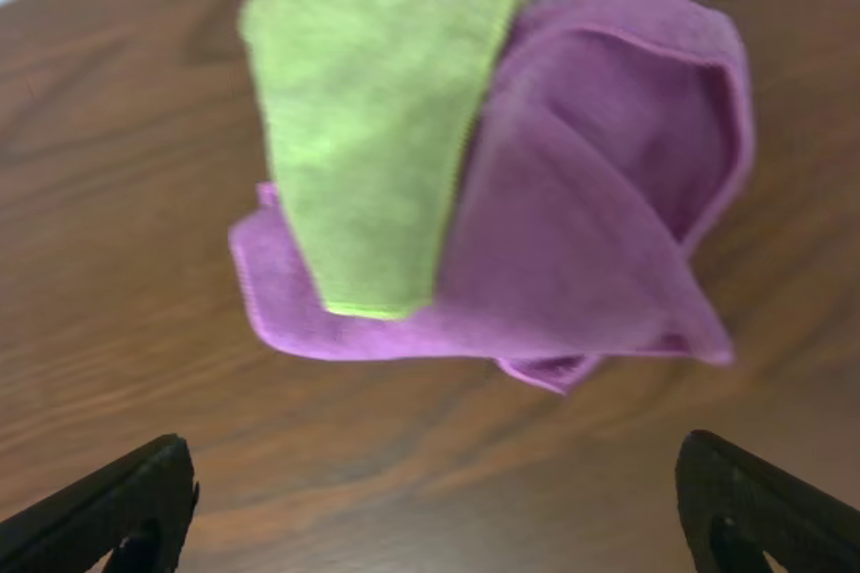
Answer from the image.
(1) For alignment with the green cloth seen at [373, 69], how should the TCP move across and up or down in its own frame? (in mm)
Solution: Left 24 mm, up 63 mm
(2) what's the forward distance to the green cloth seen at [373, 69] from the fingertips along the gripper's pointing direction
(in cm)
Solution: Around 17.1 cm
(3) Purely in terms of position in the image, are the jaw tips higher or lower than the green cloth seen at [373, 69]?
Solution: Lower
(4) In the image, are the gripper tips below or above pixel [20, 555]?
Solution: Above
